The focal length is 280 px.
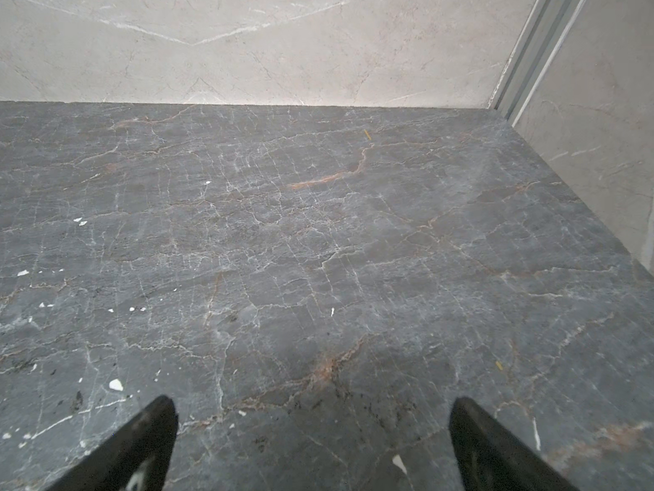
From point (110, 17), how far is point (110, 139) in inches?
5.66

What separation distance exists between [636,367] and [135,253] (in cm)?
35.7

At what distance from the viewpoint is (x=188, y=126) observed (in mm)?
338

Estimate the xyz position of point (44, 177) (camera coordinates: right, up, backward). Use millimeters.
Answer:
(-278, 63, -266)

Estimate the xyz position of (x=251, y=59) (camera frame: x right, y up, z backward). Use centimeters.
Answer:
(-10.2, 23.1, -37.1)

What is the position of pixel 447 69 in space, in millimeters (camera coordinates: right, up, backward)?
(167, 229, -402)

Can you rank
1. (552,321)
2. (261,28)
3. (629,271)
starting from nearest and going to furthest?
1. (552,321)
2. (629,271)
3. (261,28)

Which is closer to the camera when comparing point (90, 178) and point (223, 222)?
point (223, 222)

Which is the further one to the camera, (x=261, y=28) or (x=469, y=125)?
(x=469, y=125)

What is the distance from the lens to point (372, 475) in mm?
143

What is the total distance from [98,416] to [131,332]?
4.5 cm

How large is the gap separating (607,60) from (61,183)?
578mm

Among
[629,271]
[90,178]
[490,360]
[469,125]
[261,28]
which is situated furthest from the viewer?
[469,125]

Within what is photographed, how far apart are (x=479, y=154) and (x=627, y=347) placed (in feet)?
0.71

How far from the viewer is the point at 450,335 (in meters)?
0.19

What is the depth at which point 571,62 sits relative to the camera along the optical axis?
1.178ft

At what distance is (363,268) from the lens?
0.731 ft

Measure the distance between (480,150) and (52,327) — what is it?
425 mm

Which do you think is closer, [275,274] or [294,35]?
[275,274]

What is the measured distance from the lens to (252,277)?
210 millimetres

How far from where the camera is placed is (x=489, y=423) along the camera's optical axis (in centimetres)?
7.5

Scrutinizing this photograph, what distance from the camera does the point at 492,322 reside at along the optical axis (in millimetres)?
202

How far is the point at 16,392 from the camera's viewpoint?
151 millimetres
